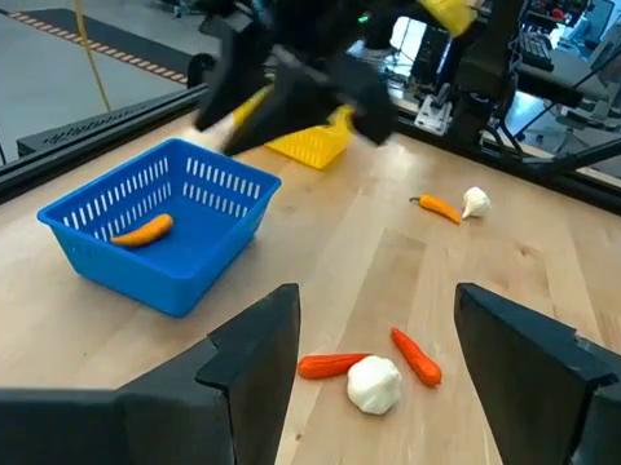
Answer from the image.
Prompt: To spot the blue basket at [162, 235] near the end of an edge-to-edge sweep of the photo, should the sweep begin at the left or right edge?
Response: right

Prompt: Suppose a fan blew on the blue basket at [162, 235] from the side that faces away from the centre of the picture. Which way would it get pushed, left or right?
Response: right

